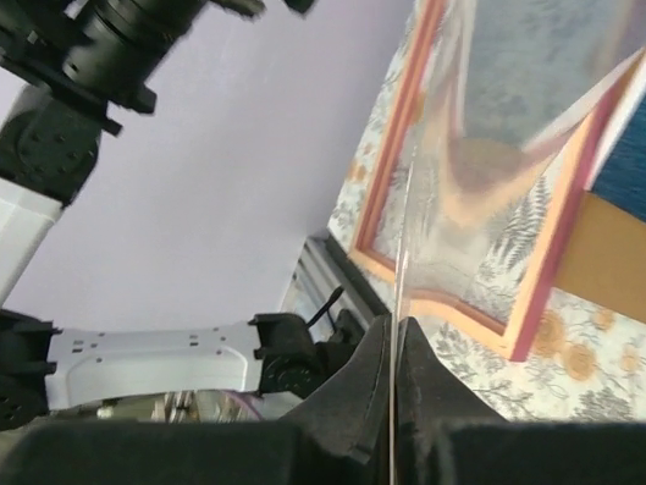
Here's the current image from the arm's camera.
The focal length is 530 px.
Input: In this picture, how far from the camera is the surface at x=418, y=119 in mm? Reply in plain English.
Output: The surface at x=418, y=119 sits about 661 mm away.
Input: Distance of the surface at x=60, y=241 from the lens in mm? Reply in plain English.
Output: The depth is 798 mm.
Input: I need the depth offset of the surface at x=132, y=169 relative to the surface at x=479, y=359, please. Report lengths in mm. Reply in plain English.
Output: By about 303 mm.
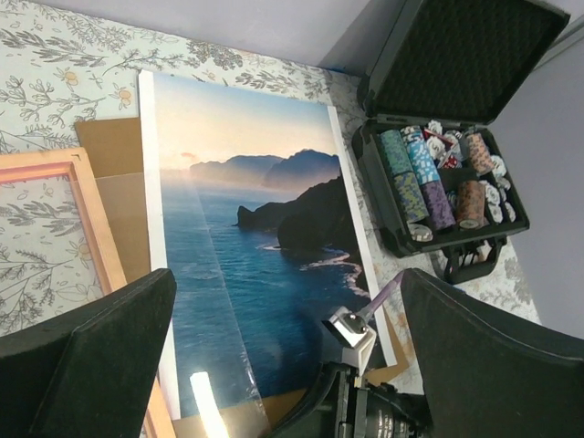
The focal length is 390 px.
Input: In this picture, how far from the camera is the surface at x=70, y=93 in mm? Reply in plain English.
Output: The surface at x=70, y=93 sits about 432 mm away.
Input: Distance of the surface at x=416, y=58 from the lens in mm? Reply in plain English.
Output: The depth is 550 mm.
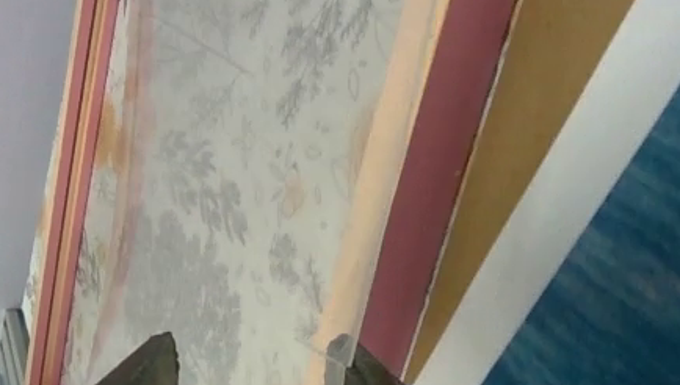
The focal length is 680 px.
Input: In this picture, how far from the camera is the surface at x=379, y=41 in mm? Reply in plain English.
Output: The surface at x=379, y=41 sits about 209 mm away.
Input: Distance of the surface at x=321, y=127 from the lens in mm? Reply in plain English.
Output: The depth is 227 mm.
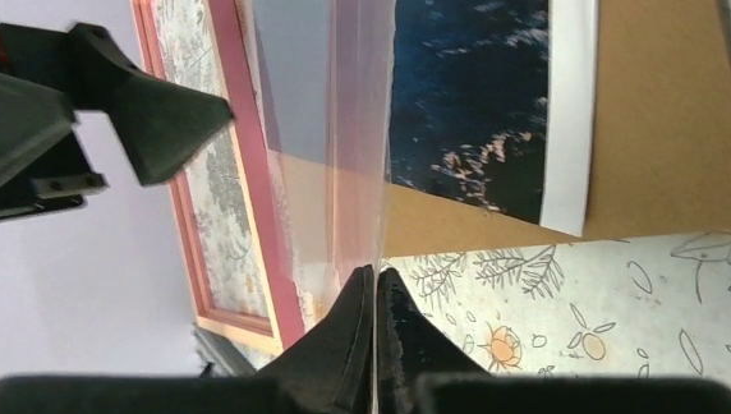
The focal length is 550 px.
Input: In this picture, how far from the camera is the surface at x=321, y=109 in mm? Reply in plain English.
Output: The surface at x=321, y=109 sits about 316 mm away.
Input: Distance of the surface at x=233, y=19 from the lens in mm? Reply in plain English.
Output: The depth is 430 mm.
